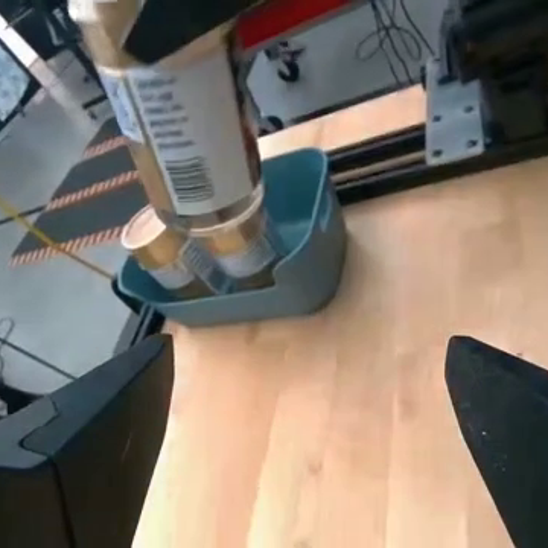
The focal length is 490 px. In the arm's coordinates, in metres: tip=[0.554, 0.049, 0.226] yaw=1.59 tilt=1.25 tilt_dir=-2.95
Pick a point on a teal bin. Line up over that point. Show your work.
Teal bin: pixel (300, 267)
Where the gripper would land: below the image
Offset right in the image ≈ -0.058 m
Offset up in the image ≈ 0.221 m
Image right, in the arm's axes = (cos(yaw), sin(yaw)) = (cos(1.59), sin(1.59)) = (-0.019, 1.000)
Image up, in the arm's axes = (-sin(yaw), cos(yaw)) = (-1.000, -0.019)
Move = offset right × image right + offset up × image up = -0.058 × (-0.019, 1.000) + 0.221 × (-1.000, -0.019) = (-0.220, -0.062) m
Goal = tip + move = (0.554, 0.049) + (-0.220, -0.062) = (0.334, -0.013) m
Distance to move = √((-0.220)² + (-0.062)²) = 0.229 m
Lined up to begin with (within 0.02 m)? 0.229 ≥ 0.02, so no
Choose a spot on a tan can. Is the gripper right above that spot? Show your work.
Tan can: pixel (183, 113)
Where the gripper would land: below the image
Offset right in the image ≈ -0.032 m
Offset up in the image ≈ 0.113 m
Image right, in the arm's axes = (cos(yaw), sin(yaw)) = (cos(1.59), sin(1.59)) = (-0.019, 1.000)
Image up, in the arm's axes = (-sin(yaw), cos(yaw)) = (-1.000, -0.019)
Move = offset right × image right + offset up × image up = -0.032 × (-0.019, 1.000) + 0.113 × (-1.000, -0.019) = (-0.112, -0.034) m
Goal = tip + move = (0.554, 0.049) + (-0.112, -0.034) = (0.442, 0.015) m
Distance to move = √((-0.112)² + (-0.034)²) = 0.117 m
Lined up (within 0.02 m)? 0.117 ≥ 0.02, so no
